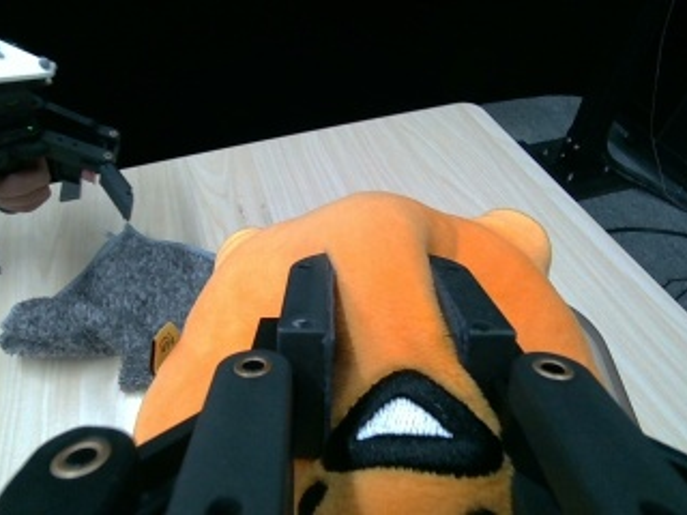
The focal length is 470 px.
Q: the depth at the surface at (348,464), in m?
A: 0.072
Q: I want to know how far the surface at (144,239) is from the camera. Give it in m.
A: 0.438
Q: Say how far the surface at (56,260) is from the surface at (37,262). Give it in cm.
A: 1.8
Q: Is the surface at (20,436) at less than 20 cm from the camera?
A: no
